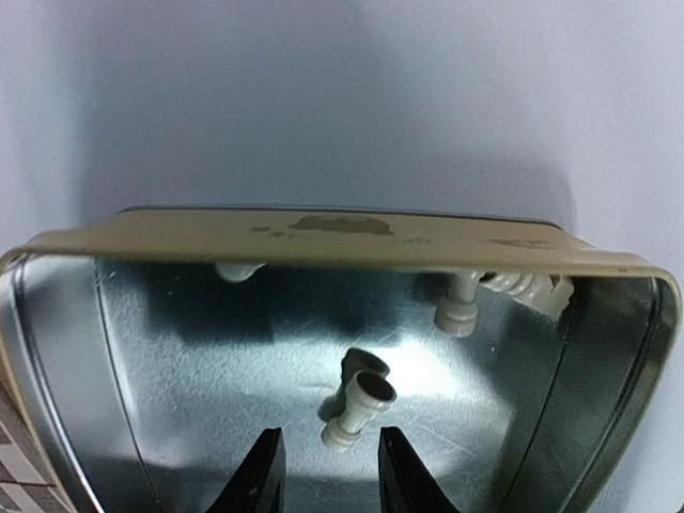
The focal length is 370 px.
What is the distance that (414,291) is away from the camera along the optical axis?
121 mm

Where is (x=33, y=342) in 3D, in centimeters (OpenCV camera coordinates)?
(-8.5, 2.4, 7.8)

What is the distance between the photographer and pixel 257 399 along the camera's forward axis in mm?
133

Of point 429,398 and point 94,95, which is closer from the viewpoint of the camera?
point 94,95

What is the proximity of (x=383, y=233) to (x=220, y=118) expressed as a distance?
0.065 metres

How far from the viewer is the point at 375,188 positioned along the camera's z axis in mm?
114

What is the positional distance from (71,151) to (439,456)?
7.70 inches

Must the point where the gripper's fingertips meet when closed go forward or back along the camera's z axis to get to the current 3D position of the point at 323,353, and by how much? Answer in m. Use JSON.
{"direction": "forward", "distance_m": 0.034}

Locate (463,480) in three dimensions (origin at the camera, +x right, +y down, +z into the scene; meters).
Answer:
(0.062, 0.106, 0.146)

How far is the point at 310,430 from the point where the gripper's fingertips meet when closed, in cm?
4.8

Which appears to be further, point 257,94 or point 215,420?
point 215,420

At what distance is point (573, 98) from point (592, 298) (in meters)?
0.072

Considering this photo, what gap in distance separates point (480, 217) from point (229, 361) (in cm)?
10.3

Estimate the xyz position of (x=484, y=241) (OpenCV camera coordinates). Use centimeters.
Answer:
(3.6, -0.4, 8.3)

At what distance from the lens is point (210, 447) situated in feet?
0.463

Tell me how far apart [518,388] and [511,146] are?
95 mm

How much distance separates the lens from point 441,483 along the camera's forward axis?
0.480 ft

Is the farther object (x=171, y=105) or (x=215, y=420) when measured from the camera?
(x=215, y=420)

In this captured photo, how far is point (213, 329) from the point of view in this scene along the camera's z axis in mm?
125

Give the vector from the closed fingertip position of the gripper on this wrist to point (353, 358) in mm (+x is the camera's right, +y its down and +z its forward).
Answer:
(7, -16, 34)

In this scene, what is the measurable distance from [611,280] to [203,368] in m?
0.149

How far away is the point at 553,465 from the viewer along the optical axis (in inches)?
4.51

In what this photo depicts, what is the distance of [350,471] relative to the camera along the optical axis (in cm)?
14.4

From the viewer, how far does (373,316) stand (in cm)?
12.4

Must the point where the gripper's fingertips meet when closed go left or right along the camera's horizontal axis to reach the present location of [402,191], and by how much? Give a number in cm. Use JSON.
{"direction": "right", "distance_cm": 2.2}
